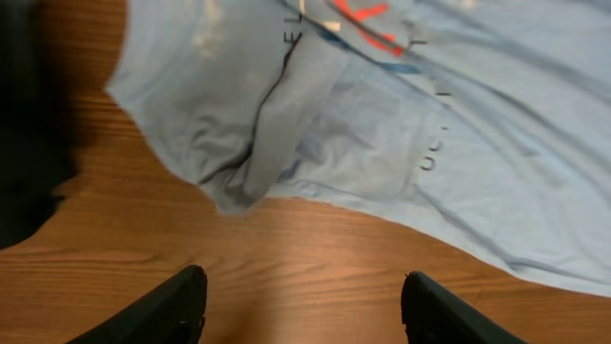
Relative to the camera, point (387, 295) sits at a depth of 0.36 m.
From the viewpoint of this photo, point (305, 154) is 0.29 m away.
Along the camera's viewing axis, point (475, 95) is 0.27 m out.
In camera coordinates, point (522, 311) has a depth of 0.37 m.
